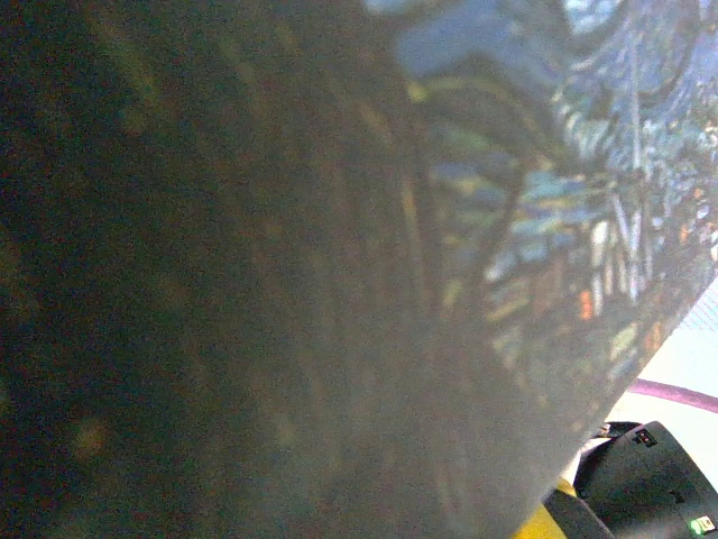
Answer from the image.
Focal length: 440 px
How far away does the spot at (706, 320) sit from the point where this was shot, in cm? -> 58.3 centimeters
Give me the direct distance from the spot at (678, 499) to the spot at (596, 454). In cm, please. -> 3.6 centimeters
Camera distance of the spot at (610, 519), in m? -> 0.205 meters
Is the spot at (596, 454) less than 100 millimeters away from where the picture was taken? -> No
